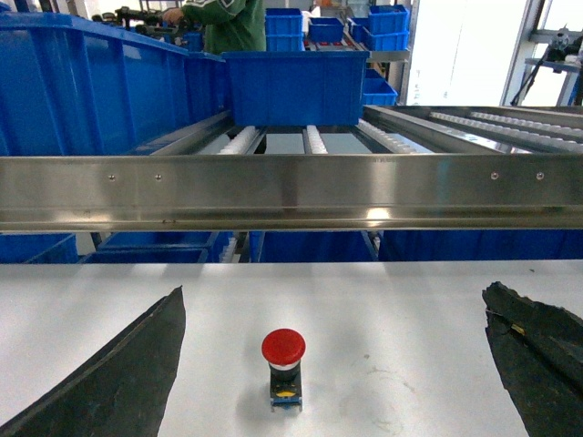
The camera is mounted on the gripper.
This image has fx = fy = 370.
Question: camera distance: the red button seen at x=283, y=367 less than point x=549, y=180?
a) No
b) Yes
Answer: b) Yes

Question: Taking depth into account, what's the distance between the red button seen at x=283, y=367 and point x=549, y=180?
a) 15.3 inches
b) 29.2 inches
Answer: a) 15.3 inches

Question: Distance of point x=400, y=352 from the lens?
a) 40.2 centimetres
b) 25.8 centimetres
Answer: a) 40.2 centimetres

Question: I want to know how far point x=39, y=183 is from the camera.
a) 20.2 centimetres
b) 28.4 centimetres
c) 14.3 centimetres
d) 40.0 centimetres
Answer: d) 40.0 centimetres

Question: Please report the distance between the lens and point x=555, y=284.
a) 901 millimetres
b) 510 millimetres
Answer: b) 510 millimetres

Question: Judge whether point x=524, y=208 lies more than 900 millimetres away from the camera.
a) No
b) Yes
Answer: a) No

